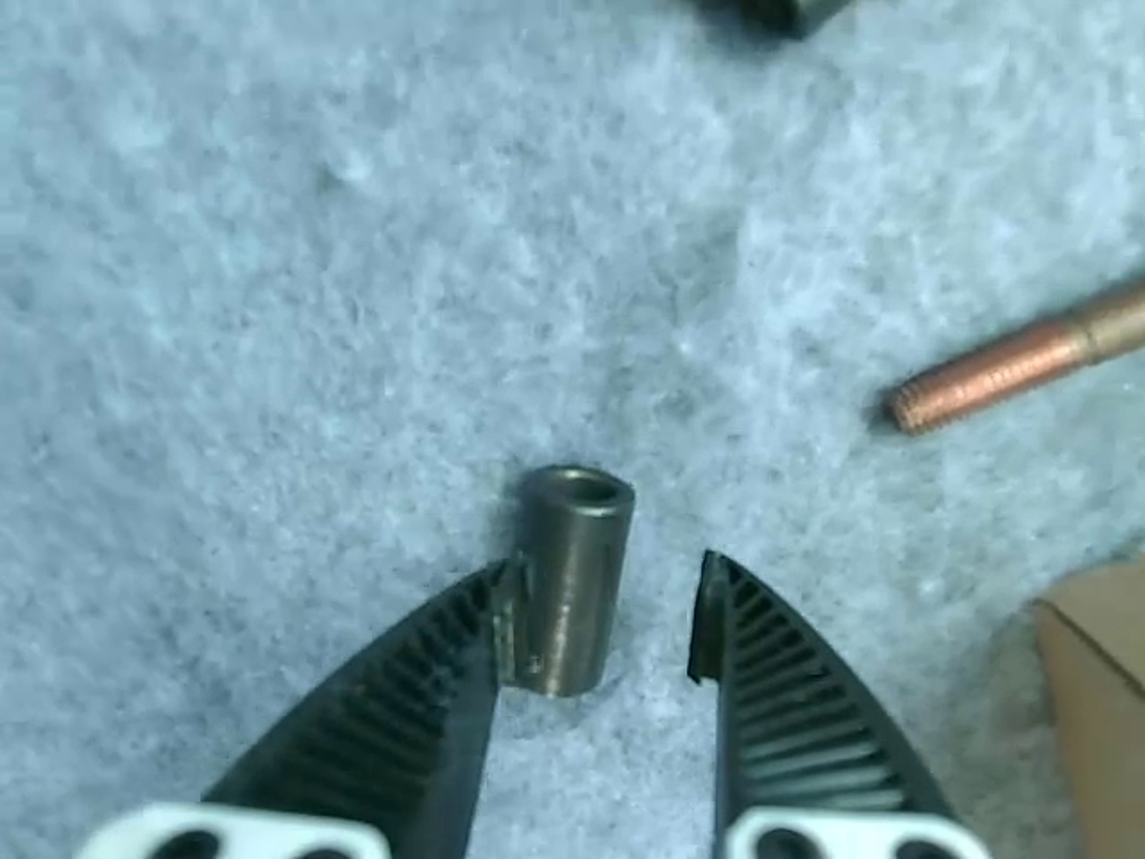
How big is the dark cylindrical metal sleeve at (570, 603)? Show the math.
Actual span ≈ 3.5 cm
Opposite edges: (564, 694), (580, 467)
Span in the image = √((580 - 564)² + (694 - 467)²) = 228 px
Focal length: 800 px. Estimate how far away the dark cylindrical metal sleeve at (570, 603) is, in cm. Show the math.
Distance from the camera = focal length × actual span / span in the image = 800 × 3.5 / 228 = 12.3 cm
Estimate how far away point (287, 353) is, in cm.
12.7
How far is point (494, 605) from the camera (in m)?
0.11
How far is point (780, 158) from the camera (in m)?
0.12
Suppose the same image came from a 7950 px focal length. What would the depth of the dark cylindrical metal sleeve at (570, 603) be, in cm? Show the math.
Distance from the camera = focal length × actual span / span in the image = 7950 × 3.5 / 228 = 122.0 cm
